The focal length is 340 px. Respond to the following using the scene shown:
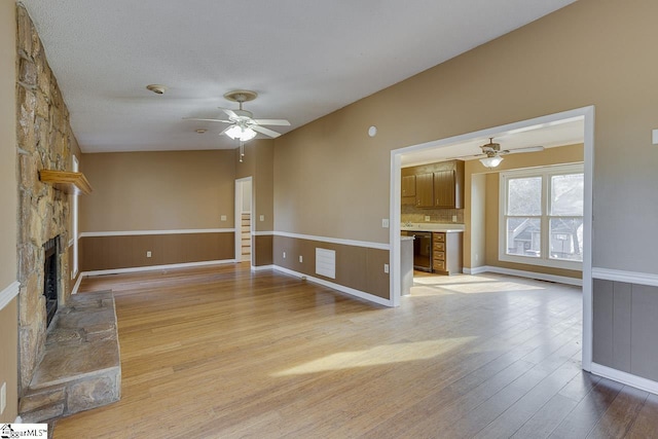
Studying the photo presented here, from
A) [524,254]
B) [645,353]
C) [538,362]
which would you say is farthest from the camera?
[524,254]

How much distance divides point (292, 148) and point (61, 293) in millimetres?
4358

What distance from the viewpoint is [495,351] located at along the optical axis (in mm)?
3141

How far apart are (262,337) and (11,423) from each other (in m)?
1.95

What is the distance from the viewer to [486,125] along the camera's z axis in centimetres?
340

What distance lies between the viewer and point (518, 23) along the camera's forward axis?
302 centimetres

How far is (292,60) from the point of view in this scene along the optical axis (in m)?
3.42

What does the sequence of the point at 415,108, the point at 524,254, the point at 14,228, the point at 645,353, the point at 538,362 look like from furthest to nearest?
1. the point at 524,254
2. the point at 415,108
3. the point at 538,362
4. the point at 645,353
5. the point at 14,228

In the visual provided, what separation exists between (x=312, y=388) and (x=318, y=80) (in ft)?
10.7

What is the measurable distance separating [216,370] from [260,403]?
0.66 m

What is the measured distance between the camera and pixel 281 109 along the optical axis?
5.12 metres

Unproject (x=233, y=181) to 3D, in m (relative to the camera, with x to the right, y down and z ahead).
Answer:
(-2.30, -0.92, 8.26)

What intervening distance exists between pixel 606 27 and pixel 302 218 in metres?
4.91

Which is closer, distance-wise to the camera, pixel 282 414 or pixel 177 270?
pixel 282 414

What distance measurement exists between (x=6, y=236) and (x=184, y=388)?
1.48 m

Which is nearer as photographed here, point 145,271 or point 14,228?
point 14,228

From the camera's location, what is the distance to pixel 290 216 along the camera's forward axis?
691 cm

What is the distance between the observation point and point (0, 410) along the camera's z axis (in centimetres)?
163

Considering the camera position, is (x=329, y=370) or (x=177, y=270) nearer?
(x=329, y=370)

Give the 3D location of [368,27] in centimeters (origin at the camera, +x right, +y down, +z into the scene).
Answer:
(34, -163, 289)

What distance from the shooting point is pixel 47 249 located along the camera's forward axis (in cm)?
297

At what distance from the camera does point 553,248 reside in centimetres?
637

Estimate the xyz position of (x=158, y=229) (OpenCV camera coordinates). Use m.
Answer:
(-3.74, 0.23, 7.51)
